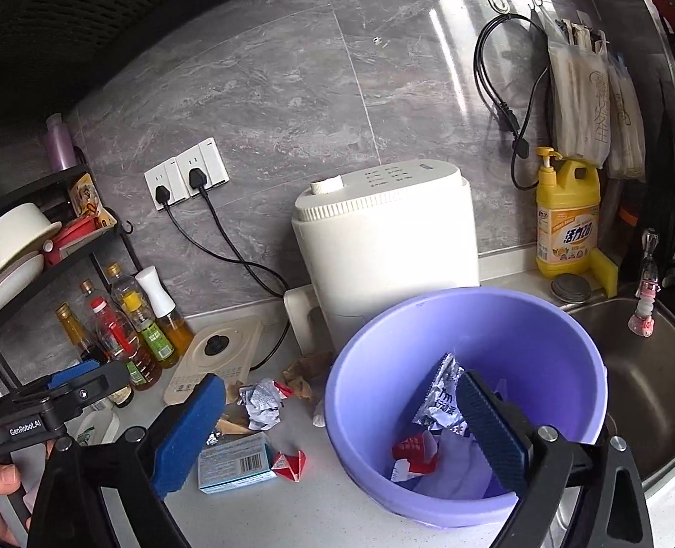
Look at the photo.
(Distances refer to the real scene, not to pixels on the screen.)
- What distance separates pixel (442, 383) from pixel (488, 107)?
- 43.6 cm
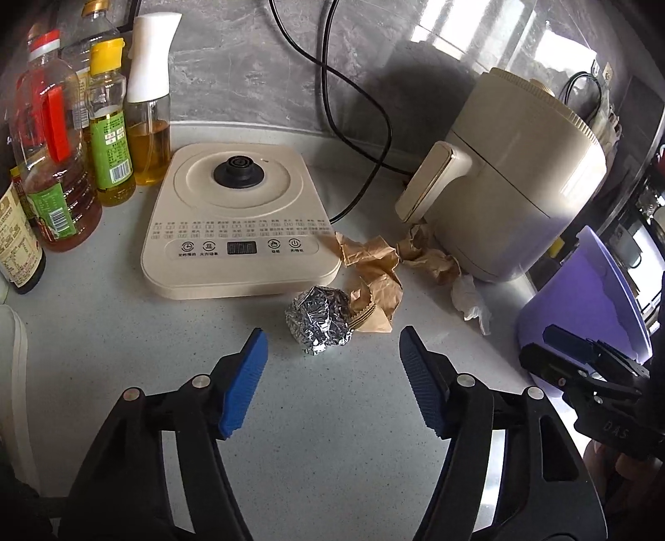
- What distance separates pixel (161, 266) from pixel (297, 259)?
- 10.8 cm
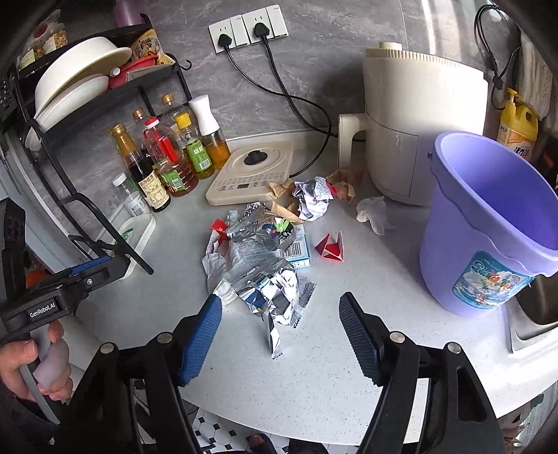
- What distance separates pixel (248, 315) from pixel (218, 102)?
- 51.4 cm
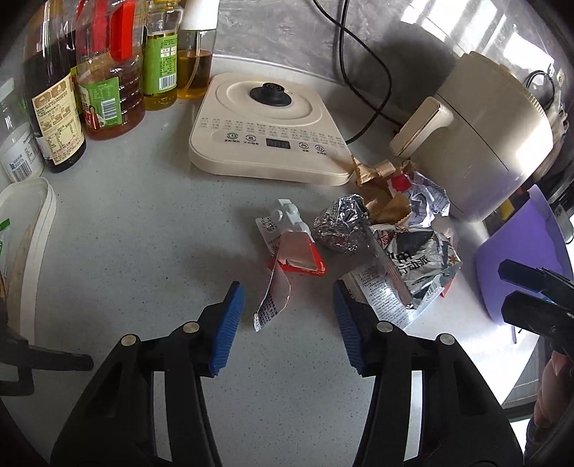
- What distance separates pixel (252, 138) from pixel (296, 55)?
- 22.0 cm
